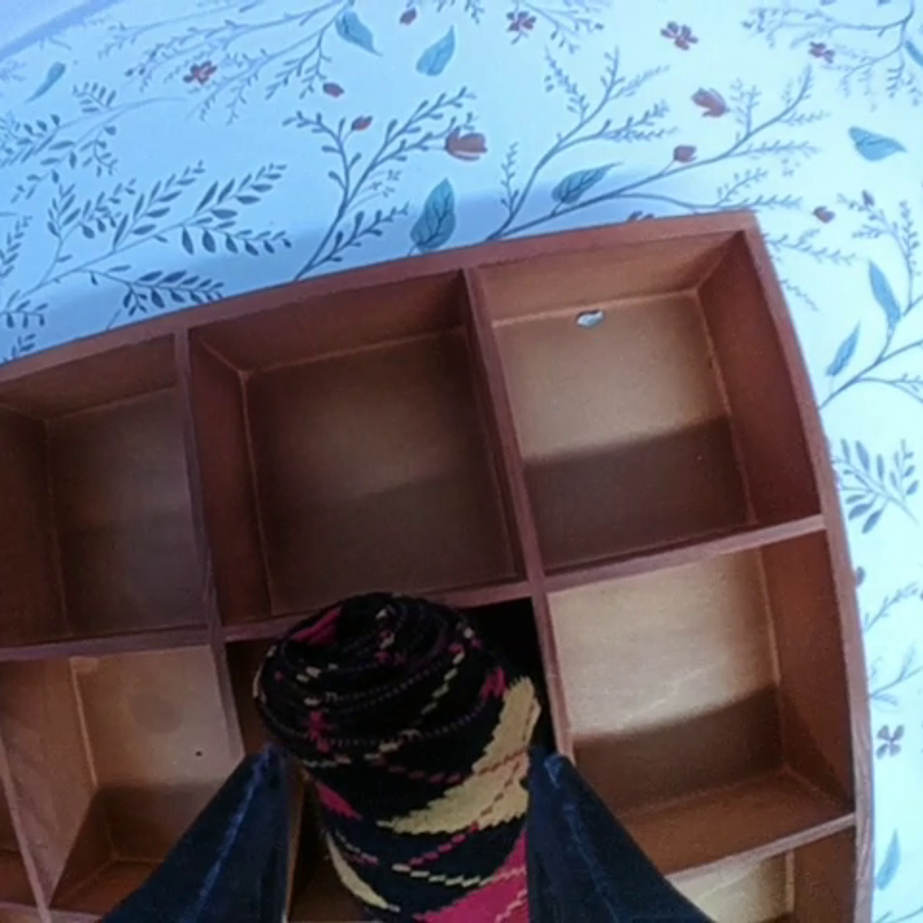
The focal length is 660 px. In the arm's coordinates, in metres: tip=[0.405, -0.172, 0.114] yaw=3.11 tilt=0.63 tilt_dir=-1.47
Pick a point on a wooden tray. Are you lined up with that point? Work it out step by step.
Wooden tray: pixel (556, 437)
Spot straight below the gripper: (418, 743)
Gap right in the image ≈ 0.039 m
Gap up in the image ≈ 0.076 m
Image right, in the arm's axes = (cos(yaw), sin(yaw)) = (cos(3.11), sin(3.11)) = (-1.000, 0.032)
Image up, in the arm's axes = (-sin(yaw), cos(yaw)) = (-0.032, -1.000)
Move = gap right × image right + gap up × image up = 0.039 × (-1.000, 0.032) + 0.076 × (-0.032, -1.000) = (-0.041, -0.075) m
Goal = tip + move = (0.405, -0.172) + (-0.041, -0.075) = (0.364, -0.247) m
Length of the move = √((-0.041)² + (-0.075)²) = 0.085 m
Lined up (within 0.02 m)? 0.085 ≥ 0.02, so no
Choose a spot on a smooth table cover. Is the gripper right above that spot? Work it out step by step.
Smooth table cover: pixel (168, 154)
Spot straight below the gripper: (418, 743)
Gap right in the image ≈ -0.111 m
Gap up in the image ≈ 0.203 m
Image right, in the arm's axes = (cos(yaw), sin(yaw)) = (cos(3.11), sin(3.11)) = (-1.000, 0.032)
Image up, in the arm's axes = (-sin(yaw), cos(yaw)) = (-0.032, -1.000)
Move = gap right × image right + gap up × image up = -0.111 × (-1.000, 0.032) + 0.203 × (-0.032, -1.000) = (0.105, -0.207) m
Goal = tip + move = (0.405, -0.172) + (0.105, -0.207) = (0.510, -0.379) m
Length of the move = √(0.105² + (-0.207)²) = 0.232 m
Lined up (within 0.02 m)? 0.232 ≥ 0.02, so no
